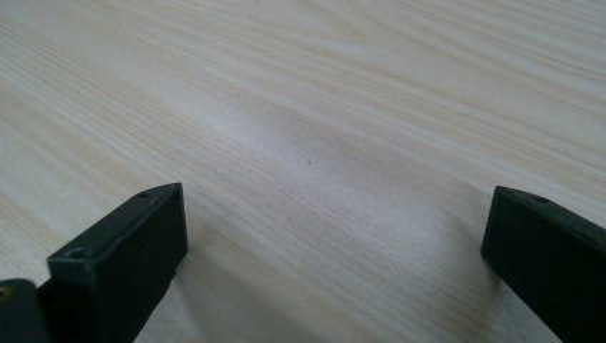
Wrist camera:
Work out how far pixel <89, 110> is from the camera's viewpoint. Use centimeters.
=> Seen from the camera, pixel <89, 110> lies at a depth of 12.4 cm.
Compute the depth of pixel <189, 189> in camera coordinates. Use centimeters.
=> Along the camera's viewing axis, pixel <189, 189> is 11.0 cm out.
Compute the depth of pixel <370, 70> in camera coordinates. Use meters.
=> The estimated depth of pixel <370, 70> from the camera is 0.133 m.
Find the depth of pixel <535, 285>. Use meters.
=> Pixel <535, 285> is at a depth of 0.070 m.
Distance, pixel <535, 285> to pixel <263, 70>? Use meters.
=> The segment joining pixel <535, 285> and pixel <263, 70> has a length of 0.117 m.
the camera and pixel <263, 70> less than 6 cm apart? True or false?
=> False
